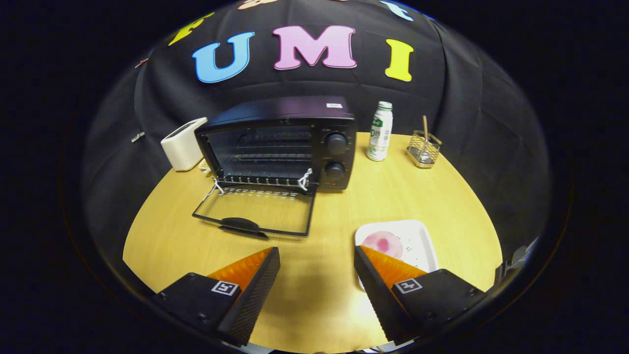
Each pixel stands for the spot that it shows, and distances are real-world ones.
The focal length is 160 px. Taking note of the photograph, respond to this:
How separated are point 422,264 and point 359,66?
0.813 meters

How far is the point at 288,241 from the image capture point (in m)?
0.281

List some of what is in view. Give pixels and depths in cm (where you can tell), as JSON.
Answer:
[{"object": "white toaster", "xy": [183, 144], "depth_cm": 39.4}, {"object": "white tray", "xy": [420, 241], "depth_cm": 25.9}, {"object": "green cap", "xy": [385, 105], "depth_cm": 36.0}, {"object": "black toaster oven", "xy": [290, 142]}]

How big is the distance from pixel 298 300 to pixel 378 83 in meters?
0.885

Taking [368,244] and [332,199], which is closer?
[368,244]

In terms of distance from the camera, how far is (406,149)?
0.561 meters

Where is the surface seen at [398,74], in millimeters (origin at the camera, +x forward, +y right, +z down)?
(526, 383, -598)

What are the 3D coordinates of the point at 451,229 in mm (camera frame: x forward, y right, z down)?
(267, 313, 124)

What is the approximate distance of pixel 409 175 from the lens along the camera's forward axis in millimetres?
432

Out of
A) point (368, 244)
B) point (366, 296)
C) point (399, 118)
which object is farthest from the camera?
point (399, 118)

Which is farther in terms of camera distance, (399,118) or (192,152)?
(399,118)

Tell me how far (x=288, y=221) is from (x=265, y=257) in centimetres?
19.8

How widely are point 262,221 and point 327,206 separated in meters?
0.144

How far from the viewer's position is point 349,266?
23.8cm

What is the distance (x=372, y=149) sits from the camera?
465 mm

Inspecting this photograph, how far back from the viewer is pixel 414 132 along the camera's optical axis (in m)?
0.456

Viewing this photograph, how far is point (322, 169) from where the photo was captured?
329 millimetres

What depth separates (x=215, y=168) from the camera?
1.125 feet
